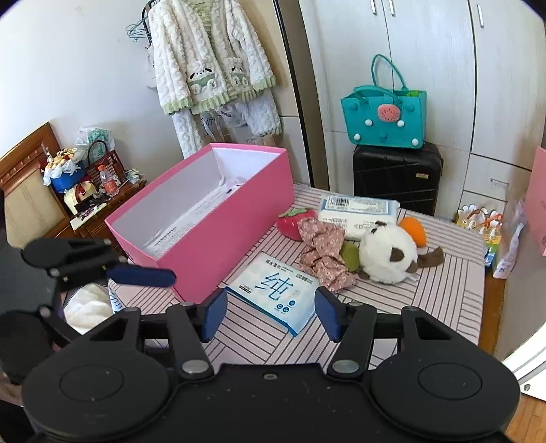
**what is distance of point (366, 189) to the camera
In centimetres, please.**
91.7 cm

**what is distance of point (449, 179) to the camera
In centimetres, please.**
87.6 cm

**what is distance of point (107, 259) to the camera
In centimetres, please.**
17.0 cm

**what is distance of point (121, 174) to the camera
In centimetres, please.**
112.5 cm

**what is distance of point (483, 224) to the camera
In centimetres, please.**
80.1 cm

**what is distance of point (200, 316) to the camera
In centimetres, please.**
10.5 cm

